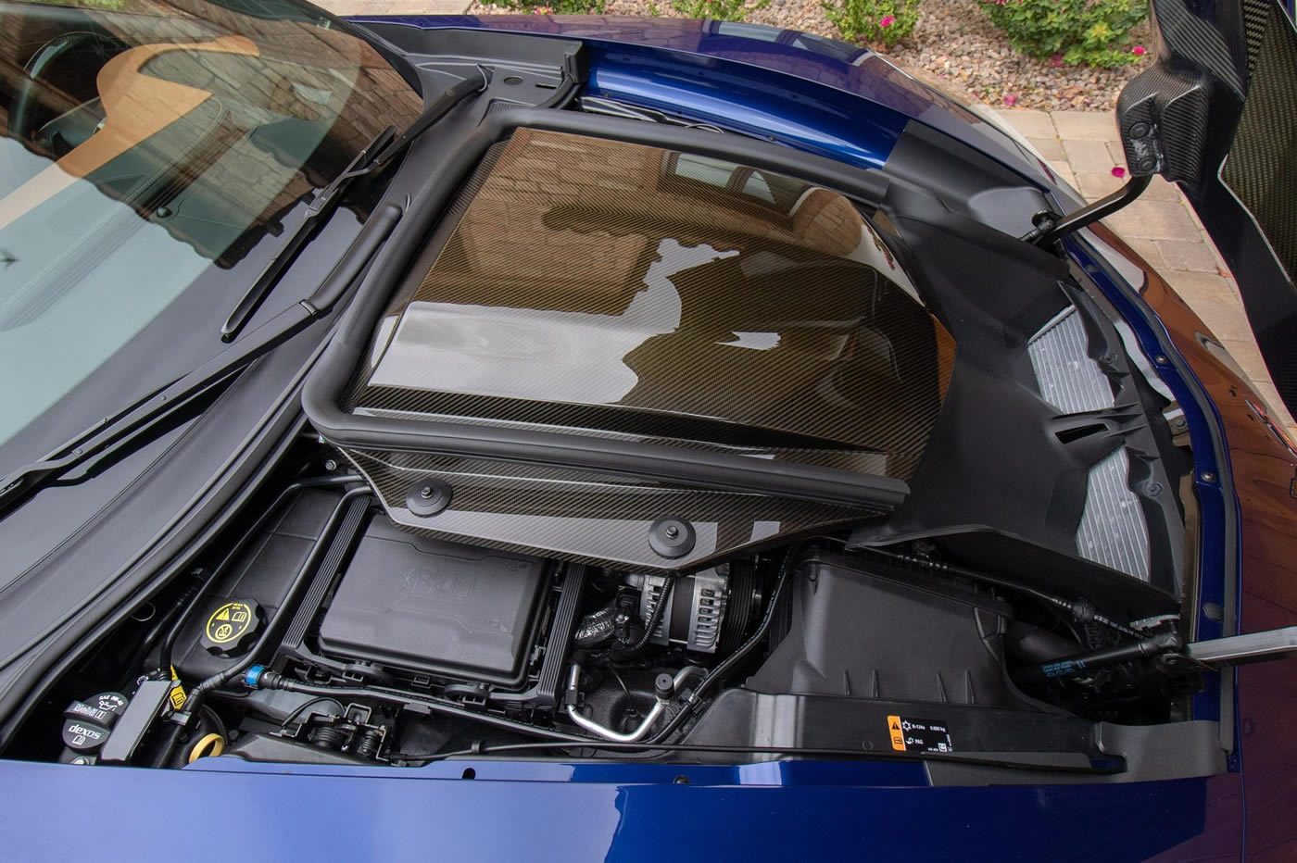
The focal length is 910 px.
Question: At what distance from the camera does the air intake box at (x=888, y=638) appear? (Unit: centimeters)
Answer: The depth is 102 centimeters.

